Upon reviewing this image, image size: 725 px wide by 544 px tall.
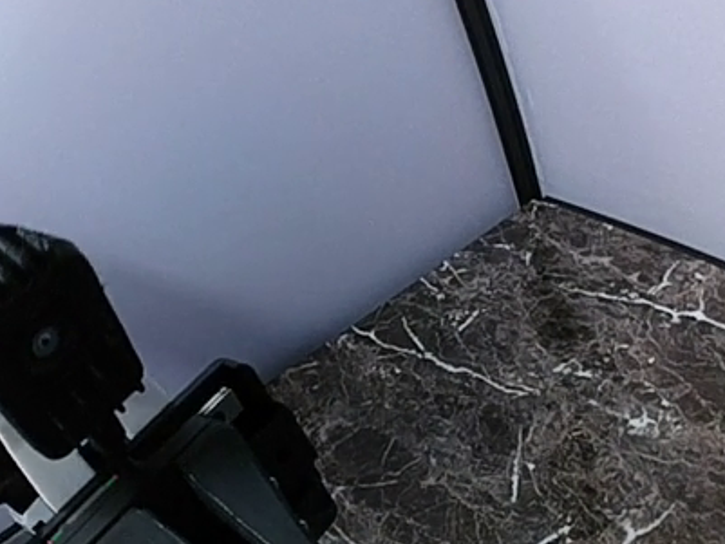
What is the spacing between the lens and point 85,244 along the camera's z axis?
2.182ft

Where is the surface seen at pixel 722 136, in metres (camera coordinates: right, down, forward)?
(0.397, -0.155, 0.598)

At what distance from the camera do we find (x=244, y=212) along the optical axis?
2.485 feet

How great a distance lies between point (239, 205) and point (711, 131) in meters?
0.56

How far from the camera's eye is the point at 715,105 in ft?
1.92

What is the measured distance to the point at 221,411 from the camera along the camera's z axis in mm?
185

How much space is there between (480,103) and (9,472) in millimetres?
819

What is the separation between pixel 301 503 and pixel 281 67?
0.63 metres

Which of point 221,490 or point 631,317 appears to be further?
point 631,317

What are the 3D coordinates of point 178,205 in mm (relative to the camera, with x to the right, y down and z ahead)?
(-218, -82, 712)

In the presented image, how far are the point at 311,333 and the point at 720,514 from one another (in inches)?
22.51

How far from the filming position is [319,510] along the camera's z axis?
20.4cm

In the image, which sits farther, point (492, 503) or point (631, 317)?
point (631, 317)

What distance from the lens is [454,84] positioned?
2.852 feet

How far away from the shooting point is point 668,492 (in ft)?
1.51

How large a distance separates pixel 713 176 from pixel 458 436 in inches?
16.46

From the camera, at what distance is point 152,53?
2.116ft

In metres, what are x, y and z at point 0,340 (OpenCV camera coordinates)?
(-0.076, 0.013, 0.114)

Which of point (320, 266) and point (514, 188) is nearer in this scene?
point (320, 266)

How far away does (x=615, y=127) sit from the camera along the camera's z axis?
741 millimetres

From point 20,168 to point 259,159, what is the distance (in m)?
0.29

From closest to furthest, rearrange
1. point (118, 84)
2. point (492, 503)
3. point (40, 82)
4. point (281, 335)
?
point (492, 503), point (40, 82), point (118, 84), point (281, 335)

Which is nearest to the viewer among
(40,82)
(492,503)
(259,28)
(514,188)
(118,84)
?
(492,503)
